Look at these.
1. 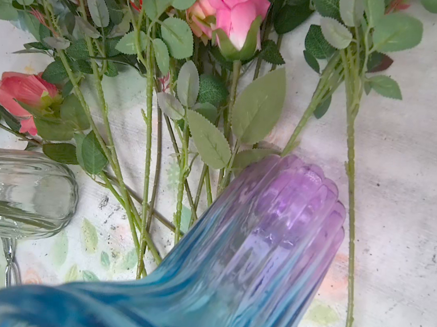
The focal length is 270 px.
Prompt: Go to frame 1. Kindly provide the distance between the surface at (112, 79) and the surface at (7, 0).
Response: Roughly 16.0 cm in a straight line.

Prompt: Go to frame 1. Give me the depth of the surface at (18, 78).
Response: That's 38.5 cm.

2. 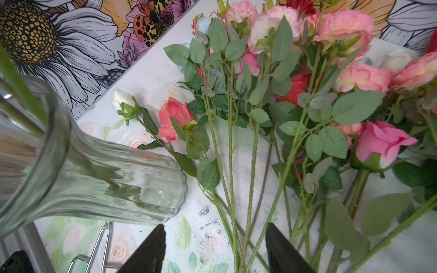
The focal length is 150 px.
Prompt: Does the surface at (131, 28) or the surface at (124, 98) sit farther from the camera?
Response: The surface at (131, 28) is the more distant one.

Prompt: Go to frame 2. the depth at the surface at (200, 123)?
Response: 29.1 cm from the camera.

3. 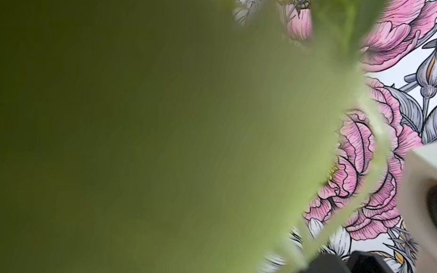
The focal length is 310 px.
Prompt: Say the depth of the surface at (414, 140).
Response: About 59.4 cm from the camera.

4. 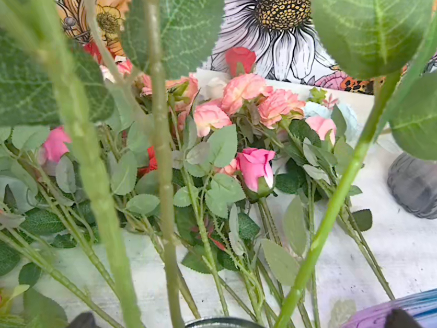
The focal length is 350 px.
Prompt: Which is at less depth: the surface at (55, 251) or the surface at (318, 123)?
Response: The surface at (55, 251), by the look of it.

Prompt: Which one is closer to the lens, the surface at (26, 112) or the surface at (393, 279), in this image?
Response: The surface at (26, 112) is the nearer one.

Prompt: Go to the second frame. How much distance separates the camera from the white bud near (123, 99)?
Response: Estimated at 30.8 cm.

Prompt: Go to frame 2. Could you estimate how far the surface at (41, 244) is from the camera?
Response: Estimated at 28.5 cm.

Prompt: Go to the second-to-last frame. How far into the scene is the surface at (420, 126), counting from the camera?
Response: Around 58.5 cm.

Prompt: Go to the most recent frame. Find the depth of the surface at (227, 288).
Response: It's 37.4 cm away.

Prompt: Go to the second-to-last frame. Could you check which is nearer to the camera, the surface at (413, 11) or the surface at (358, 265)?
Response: The surface at (358, 265) is the nearer one.

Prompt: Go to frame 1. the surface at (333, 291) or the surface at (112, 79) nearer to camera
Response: It looks like the surface at (333, 291) is nearer.

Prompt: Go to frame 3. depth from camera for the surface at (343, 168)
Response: 65.5 cm from the camera.

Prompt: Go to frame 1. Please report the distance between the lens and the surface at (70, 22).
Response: 38.7 cm, roughly.

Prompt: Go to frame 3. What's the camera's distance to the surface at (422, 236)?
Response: 11.8 cm from the camera.

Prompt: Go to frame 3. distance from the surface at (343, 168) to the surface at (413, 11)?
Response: ~29.7 cm

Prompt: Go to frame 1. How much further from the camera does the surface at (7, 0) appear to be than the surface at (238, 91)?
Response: Just about 9.7 cm.

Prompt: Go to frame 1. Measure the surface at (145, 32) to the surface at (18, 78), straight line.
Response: Roughly 20.9 cm.

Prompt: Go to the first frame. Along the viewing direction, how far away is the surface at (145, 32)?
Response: Somewhere near 28.5 cm.

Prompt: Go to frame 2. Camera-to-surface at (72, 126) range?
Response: Depth: 10.0 cm.

